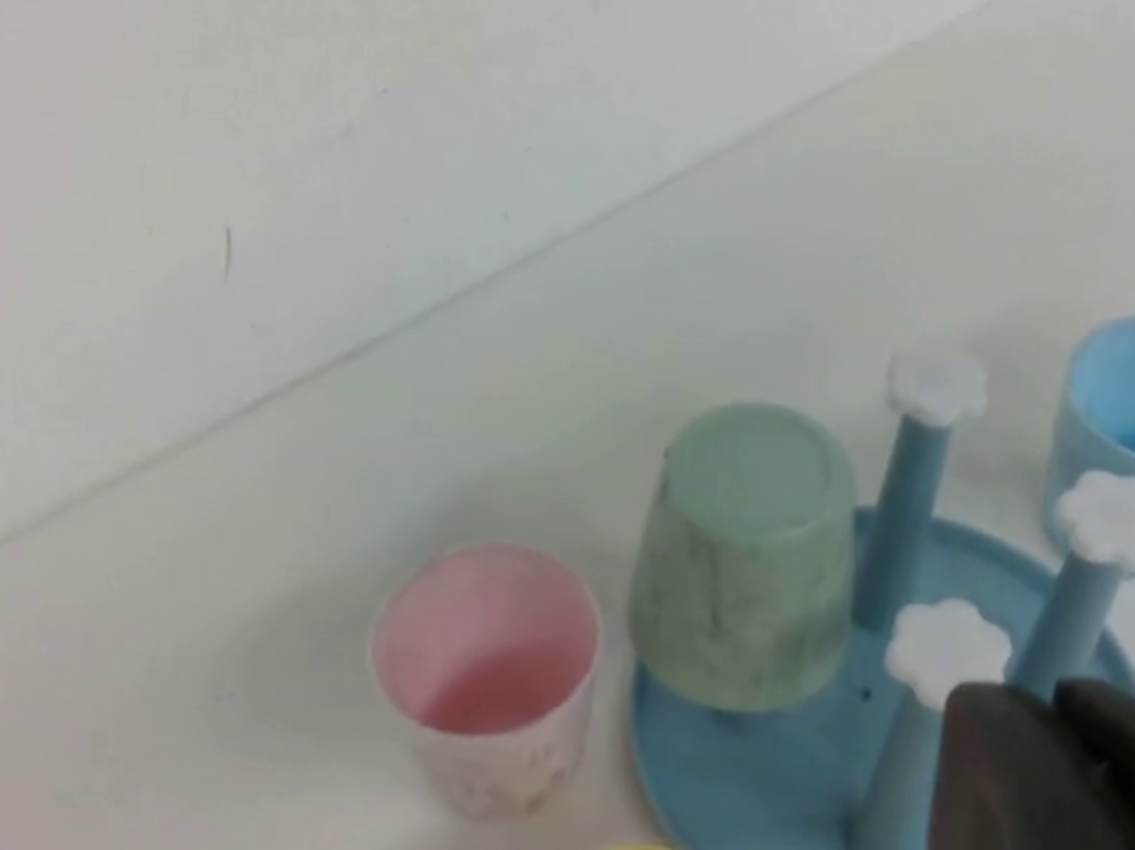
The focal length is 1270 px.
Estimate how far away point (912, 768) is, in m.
0.394
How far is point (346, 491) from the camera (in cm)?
59.1
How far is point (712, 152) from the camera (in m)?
0.715
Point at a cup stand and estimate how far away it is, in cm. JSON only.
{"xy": [759, 794], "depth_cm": 47.5}
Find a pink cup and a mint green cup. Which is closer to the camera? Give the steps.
Pink cup: pixel (487, 646), depth ≈ 47.9 cm
Mint green cup: pixel (744, 573), depth ≈ 38.5 cm
Comparison: 38.5 < 47.9
Closer: mint green cup
